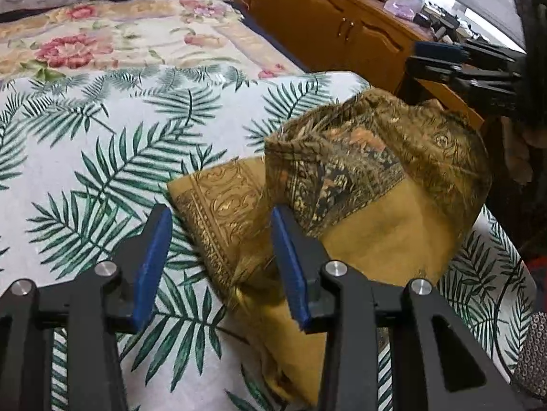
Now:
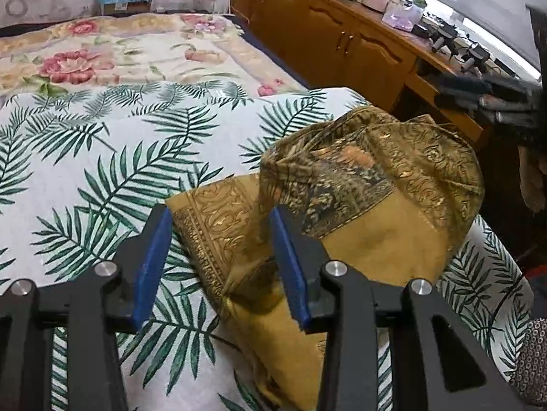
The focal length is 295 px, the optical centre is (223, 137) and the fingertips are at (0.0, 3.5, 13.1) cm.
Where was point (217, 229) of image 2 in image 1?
[223, 214]
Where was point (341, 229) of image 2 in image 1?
[356, 214]
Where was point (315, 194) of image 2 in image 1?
[329, 174]
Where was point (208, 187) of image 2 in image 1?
[212, 170]
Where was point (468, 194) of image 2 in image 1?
[477, 182]
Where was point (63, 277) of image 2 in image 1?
[59, 267]
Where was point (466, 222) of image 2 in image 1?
[474, 211]
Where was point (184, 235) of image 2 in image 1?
[188, 220]
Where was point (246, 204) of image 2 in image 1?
[253, 187]
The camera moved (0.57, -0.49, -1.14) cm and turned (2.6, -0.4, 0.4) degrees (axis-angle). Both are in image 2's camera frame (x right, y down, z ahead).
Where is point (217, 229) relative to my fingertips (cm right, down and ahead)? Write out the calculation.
Same point in image 1: (223, 214)
Lens distortion: small
Without the rotation = (223, 214) rotated by (-2.6, 0.4, -0.4) degrees = (226, 228)
Disparity in x = 226 − 217 = 9 px, too small to triangulate
Depth ≈ 19.6 cm
Right of the camera ≈ -0.4 cm
Down from the camera ≈ 6.4 cm
From the fingertips = (right, down, depth) − fingertips = (-0.4, 6.4, 19.6) − (0.0, 3.5, 13.1) = (-0.4, 2.9, 6.5) cm
Between the fingers? no
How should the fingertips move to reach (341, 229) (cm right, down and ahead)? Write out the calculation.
Same point in image 1: (356, 214)
Lens distortion: large, but it mostly cancels out here
Without the rotation = (356, 214) rotated by (-2.6, 0.4, -0.4) degrees = (361, 228)
Disparity in x = 361 − 341 = 20 px
Pixels from centre = 361 − 223 = 138 px
Depth = (focal length × move right − pixels from centre × move ahead) / disparity = (295 × 0.57 − 138 × (-1.14)) / 20 = (168.15 − (-157.32)) / 20 = 325.47 / 20 = 16.3 cm
Right of the camera ≈ 7.1 cm
Down from the camera ≈ 5.6 cm
From the fingertips = (right, down, depth) − fingertips = (7.1, 5.6, 16.3) − (0.0, 3.5, 13.1) = (7.1, 2.1, 3.2) cm
Between the fingers? no
